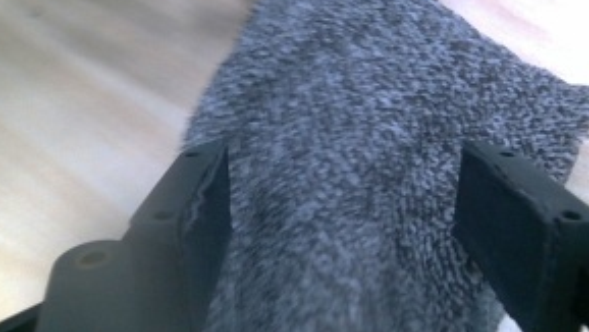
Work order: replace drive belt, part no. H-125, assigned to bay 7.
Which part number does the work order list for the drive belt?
The work order lists part number H-125.
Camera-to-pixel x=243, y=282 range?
0.106 m
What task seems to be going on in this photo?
The gripper seems to be handling or about to handle a grey cloth, perhaps to pick it up or fold it.
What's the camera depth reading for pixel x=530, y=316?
0.072 m
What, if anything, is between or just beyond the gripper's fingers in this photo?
A fuzzy grey cloth lies between and beyond the gripper's fingers, though it isn't clear whether they are touching it.
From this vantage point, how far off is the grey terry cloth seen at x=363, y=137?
0.126 m
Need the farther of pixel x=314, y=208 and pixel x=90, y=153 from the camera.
Pixel x=90, y=153
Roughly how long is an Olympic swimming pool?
An Olympic swimming pool is 50 metres long.
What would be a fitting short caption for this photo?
Robot gripper over a fuzzy grey cloth
